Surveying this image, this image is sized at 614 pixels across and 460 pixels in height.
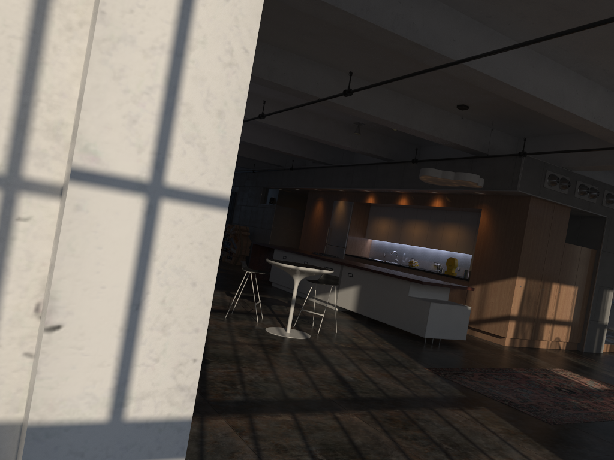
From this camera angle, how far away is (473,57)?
16.9 feet

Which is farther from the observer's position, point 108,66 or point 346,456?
point 346,456

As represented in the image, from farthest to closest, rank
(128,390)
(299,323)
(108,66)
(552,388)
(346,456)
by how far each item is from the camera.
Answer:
(299,323) > (552,388) > (346,456) > (128,390) > (108,66)

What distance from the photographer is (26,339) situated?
1.37m

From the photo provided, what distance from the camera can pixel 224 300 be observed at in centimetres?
922

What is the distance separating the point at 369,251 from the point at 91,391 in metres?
13.3

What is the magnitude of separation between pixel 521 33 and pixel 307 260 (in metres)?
6.76

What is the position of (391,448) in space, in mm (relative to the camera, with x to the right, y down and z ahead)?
(427, 1433, 3666)

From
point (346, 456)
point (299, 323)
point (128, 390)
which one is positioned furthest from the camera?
point (299, 323)

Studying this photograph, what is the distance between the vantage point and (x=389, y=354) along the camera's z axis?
6961 mm

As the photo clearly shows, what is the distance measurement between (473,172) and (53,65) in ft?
30.6

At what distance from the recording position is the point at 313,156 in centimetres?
1476

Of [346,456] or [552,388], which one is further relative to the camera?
[552,388]

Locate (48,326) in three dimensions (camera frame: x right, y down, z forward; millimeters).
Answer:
(-673, 204, 1270)

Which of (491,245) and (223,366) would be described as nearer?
(223,366)

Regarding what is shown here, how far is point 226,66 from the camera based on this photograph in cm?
144

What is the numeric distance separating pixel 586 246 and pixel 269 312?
662 cm

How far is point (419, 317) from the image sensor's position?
327 inches

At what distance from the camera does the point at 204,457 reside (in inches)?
120

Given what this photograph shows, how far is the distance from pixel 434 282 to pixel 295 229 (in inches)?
373

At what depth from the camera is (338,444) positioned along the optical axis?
358cm

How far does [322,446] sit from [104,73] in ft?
9.43

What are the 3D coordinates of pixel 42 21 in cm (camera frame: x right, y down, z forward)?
(-72, -55, 132)
